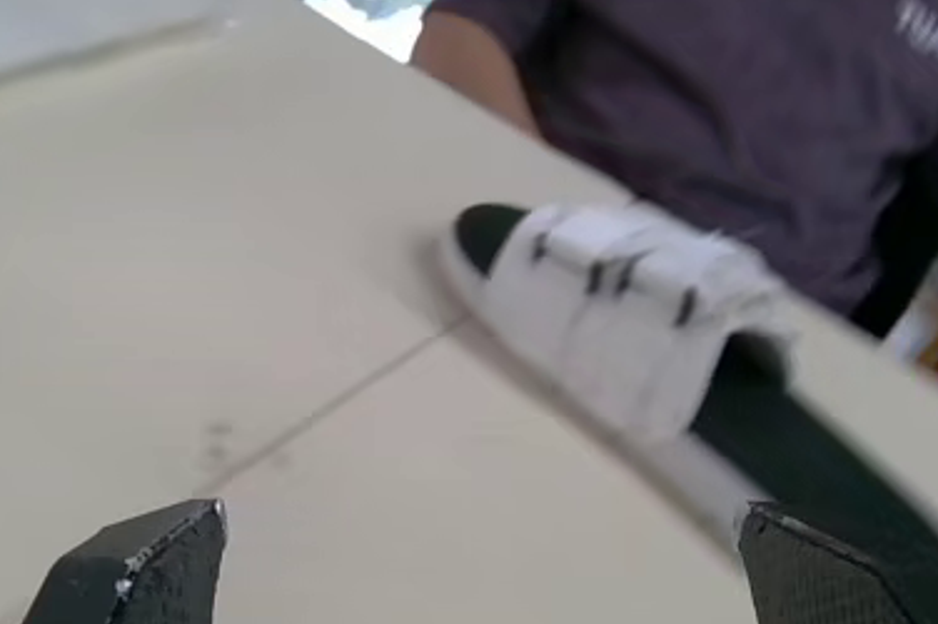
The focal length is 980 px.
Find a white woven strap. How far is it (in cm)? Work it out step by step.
Location: (622, 300)
Opposite edges: (530, 216), (714, 369)
Size in the image = sqrt((714 - 530)^2 + (369 - 216)^2) = 239 px
Actual size ≈ 9.9 cm
Depth = focal length * actual size / size in the image = 980 * 9.9 / 239 = 40.6 cm
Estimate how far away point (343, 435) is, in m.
0.351
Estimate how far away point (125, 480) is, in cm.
30.2
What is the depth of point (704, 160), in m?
0.830
